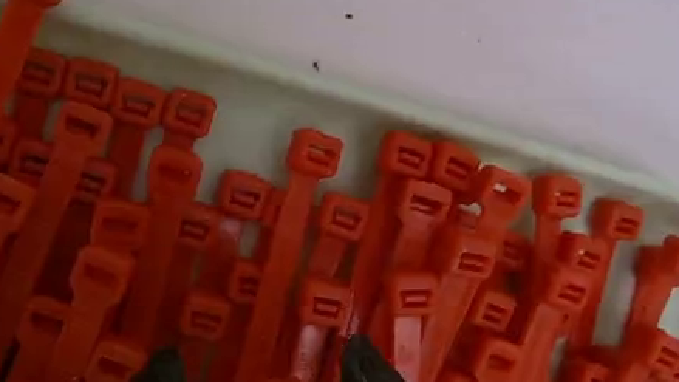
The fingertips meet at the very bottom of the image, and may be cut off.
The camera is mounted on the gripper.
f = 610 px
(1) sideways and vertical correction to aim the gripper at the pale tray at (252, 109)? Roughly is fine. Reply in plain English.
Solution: Aiming the tool tip at the pale tray at (252, 109) without moving forward requires 0 cm left and 3 cm up.
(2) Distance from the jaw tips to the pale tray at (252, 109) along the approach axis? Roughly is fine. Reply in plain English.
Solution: Moving straight along its axis, the tool tip reaches the level of the pale tray at (252, 109) after 4 cm.
